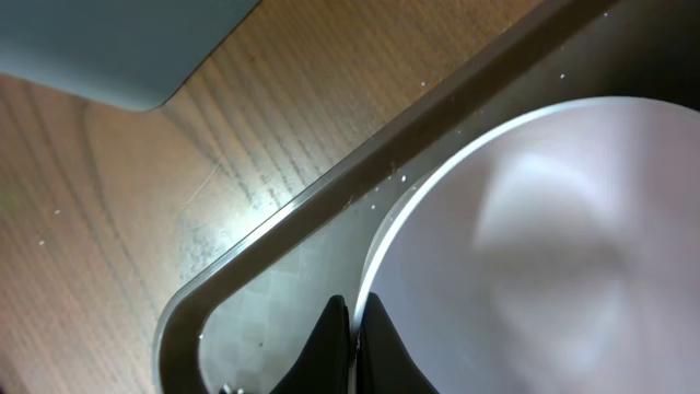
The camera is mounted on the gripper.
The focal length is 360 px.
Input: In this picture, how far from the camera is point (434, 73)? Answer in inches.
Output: 5.6
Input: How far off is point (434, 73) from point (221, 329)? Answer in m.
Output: 0.151
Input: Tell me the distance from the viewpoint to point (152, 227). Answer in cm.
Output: 17.7
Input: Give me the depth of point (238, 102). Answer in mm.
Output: 163
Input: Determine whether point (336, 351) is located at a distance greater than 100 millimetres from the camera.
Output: no
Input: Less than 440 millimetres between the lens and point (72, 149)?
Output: yes
